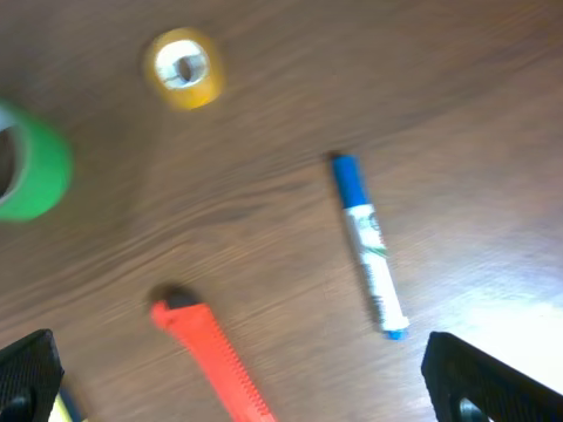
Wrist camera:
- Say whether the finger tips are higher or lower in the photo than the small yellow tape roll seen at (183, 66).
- lower
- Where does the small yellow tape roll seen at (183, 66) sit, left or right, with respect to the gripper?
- left
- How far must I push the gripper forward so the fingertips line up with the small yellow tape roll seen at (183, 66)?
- 25.6 cm
